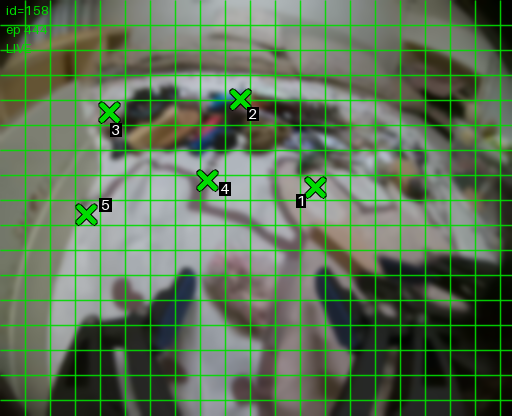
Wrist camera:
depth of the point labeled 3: 22.8 centimetres
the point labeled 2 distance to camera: 33.2 centimetres
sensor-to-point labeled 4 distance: 20.9 centimetres
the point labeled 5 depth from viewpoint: 14.7 centimetres
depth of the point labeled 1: 22.6 centimetres
